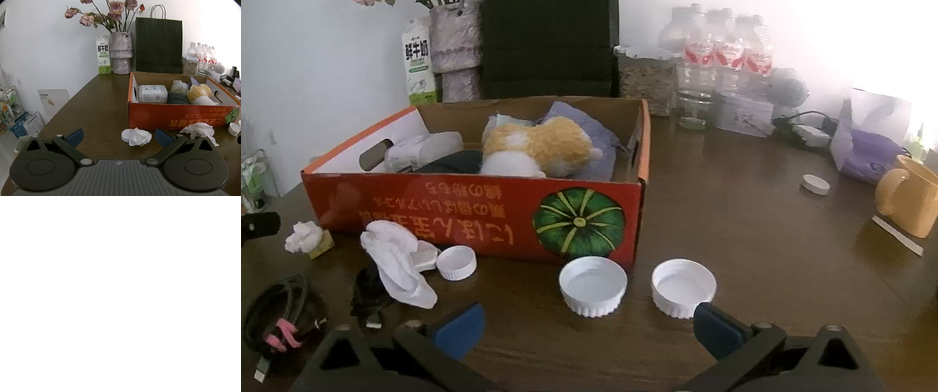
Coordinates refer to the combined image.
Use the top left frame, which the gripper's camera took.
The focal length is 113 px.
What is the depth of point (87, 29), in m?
0.626
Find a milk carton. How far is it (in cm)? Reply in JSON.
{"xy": [104, 55], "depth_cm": 60.6}
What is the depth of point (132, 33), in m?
0.539
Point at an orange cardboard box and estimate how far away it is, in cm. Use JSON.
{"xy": [180, 116], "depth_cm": 20.2}
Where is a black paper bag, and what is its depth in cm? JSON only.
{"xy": [158, 45], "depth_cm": 50.9}
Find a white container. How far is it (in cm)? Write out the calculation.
Position in the image: (152, 94)
Edge pixels: (138, 93), (167, 94)
Apparent size = √((167 - 138)² + (94 - 93)²) = 29 px
Actual size ≈ 8.4 cm
Distance from the camera = focal length × actual size / apparent size = 113 × 8.4 / 29 = 32.7 cm
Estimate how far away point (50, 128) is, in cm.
25.2
